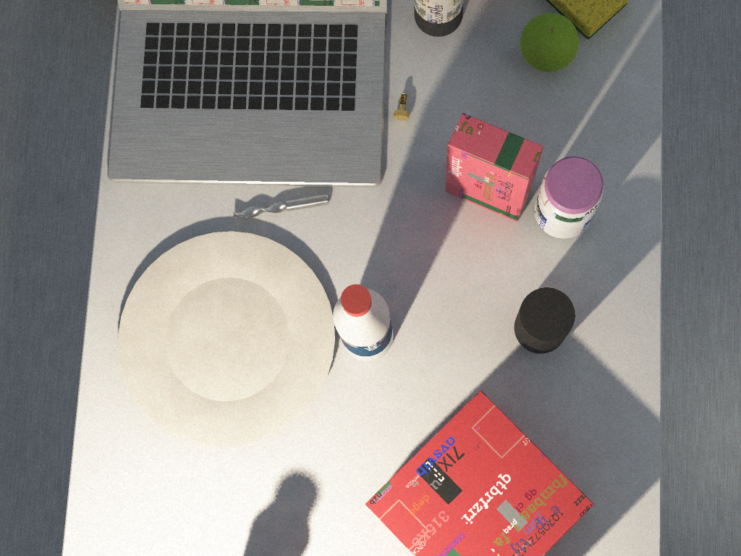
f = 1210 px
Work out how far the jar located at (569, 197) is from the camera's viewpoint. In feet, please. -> About 4.3 feet
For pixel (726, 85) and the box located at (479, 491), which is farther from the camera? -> Pixel (726, 85)
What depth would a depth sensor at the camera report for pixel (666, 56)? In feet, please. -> About 8.0 feet
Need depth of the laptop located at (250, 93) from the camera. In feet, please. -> About 4.9 feet
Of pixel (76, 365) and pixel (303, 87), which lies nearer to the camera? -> Pixel (303, 87)
